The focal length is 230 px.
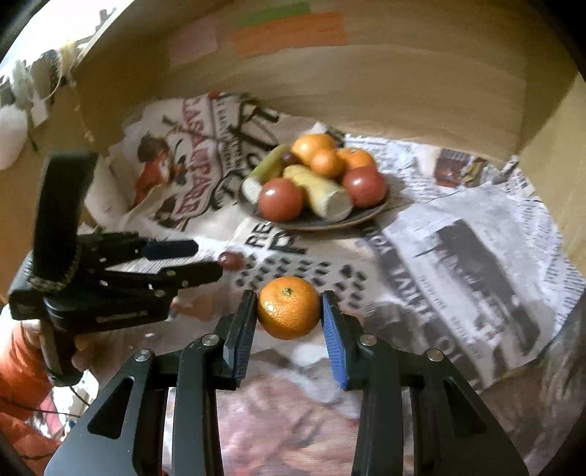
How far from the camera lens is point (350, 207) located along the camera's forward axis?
23.0 cm

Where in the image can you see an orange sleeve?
(22, 370)

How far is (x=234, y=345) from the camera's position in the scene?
7.3 centimetres

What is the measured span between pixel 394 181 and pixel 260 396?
32.3cm

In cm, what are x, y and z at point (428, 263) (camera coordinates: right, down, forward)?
(13.8, 1.9, 18.9)

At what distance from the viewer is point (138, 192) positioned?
15.71 inches

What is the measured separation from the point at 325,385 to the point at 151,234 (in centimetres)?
29.0

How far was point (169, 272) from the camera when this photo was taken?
0.475 ft

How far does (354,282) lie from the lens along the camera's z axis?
0.189 meters

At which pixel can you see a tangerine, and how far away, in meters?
[288, 308], 0.107 meters

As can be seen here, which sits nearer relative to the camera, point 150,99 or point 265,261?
point 265,261

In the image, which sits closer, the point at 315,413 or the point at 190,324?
the point at 315,413

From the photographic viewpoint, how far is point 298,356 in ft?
0.481

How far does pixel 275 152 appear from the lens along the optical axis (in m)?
0.307

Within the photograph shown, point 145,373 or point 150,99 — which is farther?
point 150,99

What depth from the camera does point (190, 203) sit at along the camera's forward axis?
333mm

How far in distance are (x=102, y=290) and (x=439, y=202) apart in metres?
0.356

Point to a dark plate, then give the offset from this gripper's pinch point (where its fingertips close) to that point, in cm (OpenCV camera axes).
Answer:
(366, 214), offset (8.2, -6.7, 9.4)

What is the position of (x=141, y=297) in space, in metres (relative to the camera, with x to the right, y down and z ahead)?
(-0.084, 0.031, 0.109)

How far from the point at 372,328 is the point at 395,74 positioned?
0.355 m
